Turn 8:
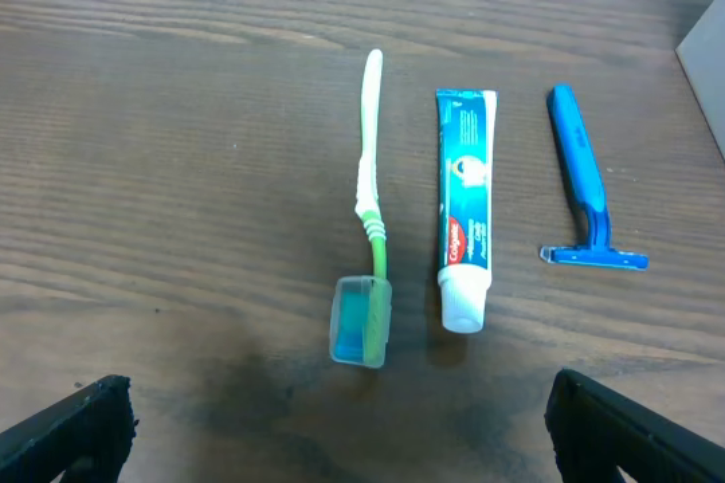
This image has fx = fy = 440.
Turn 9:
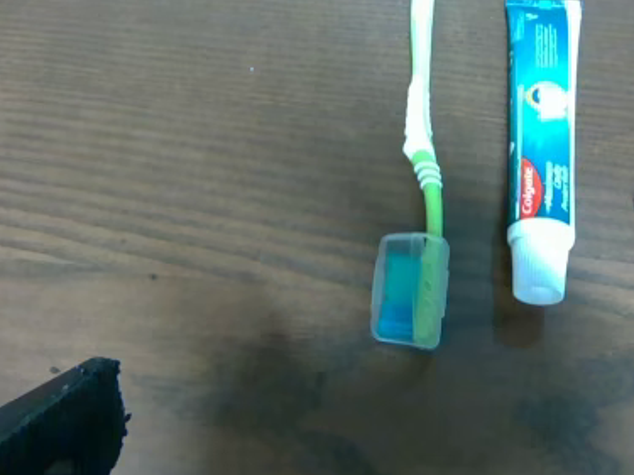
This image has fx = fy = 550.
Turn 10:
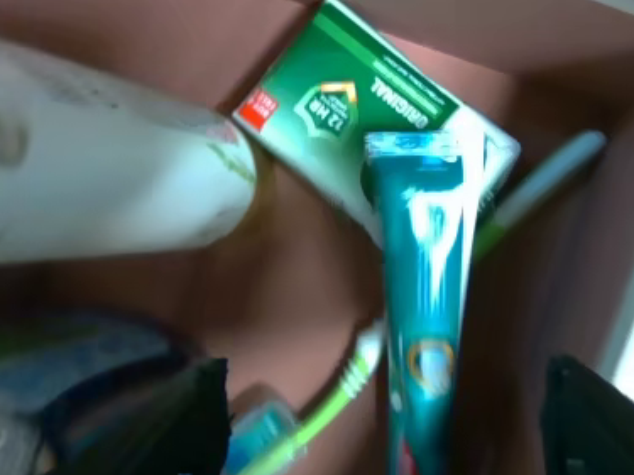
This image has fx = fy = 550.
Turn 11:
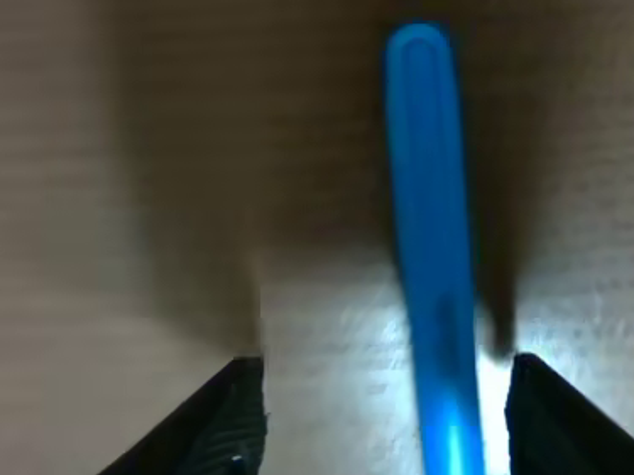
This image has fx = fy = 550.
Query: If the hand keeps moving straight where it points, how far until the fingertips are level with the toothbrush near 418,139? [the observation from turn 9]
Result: 13.1 cm
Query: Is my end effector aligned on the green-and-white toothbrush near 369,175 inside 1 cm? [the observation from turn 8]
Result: no
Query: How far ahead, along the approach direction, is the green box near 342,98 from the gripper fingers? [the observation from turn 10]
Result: 12.0 cm
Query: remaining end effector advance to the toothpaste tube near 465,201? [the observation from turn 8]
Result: 11.4 cm
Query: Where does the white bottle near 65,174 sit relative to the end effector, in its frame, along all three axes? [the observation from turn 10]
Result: 5.7 cm to the left, 3.0 cm up, 2.2 cm forward
